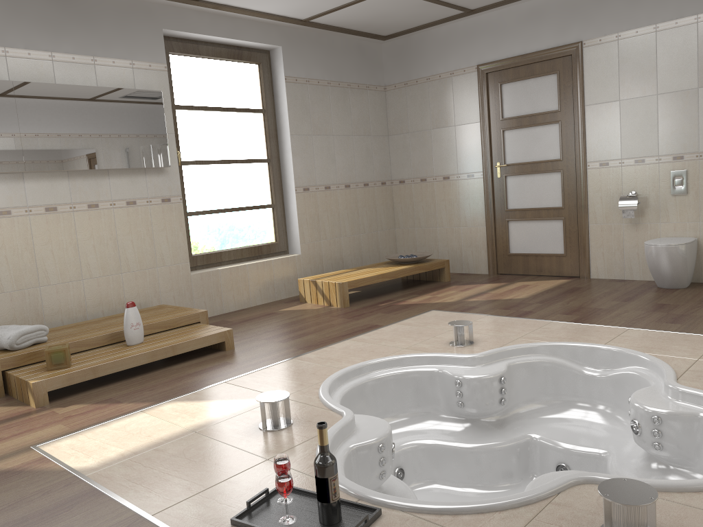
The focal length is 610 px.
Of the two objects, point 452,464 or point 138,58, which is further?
point 138,58

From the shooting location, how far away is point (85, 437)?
2728mm

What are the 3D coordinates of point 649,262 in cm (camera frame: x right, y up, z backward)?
(238, 1, -487)

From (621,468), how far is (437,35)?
16.0ft

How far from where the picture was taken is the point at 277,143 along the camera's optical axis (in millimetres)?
6054

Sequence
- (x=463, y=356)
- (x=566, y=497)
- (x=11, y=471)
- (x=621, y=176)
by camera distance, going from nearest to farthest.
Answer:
(x=566, y=497)
(x=11, y=471)
(x=463, y=356)
(x=621, y=176)

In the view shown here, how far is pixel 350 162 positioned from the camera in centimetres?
656

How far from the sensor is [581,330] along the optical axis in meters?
3.85

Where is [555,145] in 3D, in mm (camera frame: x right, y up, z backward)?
(1917, 1109, -5732)

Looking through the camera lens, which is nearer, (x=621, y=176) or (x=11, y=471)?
(x=11, y=471)

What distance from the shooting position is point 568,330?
12.7ft

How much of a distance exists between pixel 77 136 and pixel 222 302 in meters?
1.82

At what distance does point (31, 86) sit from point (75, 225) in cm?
99

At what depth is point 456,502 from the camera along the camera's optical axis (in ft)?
6.16

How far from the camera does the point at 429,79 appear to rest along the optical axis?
653 centimetres

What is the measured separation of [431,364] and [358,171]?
3542mm

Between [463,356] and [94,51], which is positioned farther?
[94,51]

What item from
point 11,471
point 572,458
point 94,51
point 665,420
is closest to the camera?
point 11,471

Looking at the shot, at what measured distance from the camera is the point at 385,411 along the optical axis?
347 cm

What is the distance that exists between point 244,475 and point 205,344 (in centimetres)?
183

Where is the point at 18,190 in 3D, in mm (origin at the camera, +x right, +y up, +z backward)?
(-2278, 500, -4161)

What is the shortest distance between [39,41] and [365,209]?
11.7 feet

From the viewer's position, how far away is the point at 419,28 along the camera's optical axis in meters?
6.27
